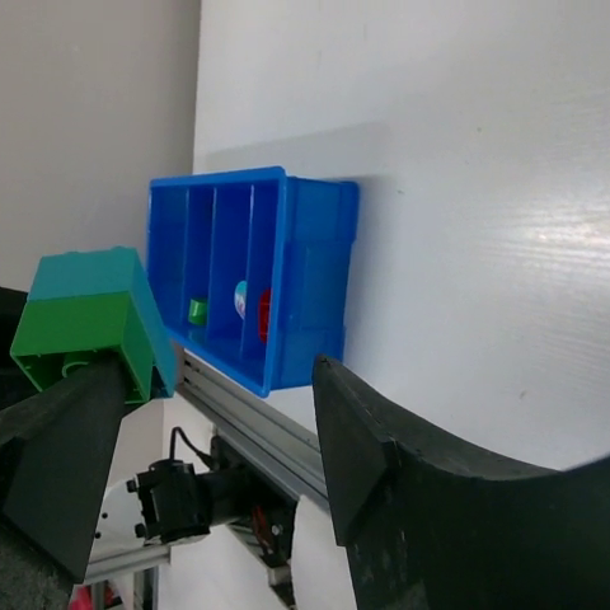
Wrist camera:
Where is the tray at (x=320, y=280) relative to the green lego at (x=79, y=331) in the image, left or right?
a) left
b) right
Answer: b)
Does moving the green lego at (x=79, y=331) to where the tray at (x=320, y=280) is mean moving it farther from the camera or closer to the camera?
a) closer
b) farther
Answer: b)
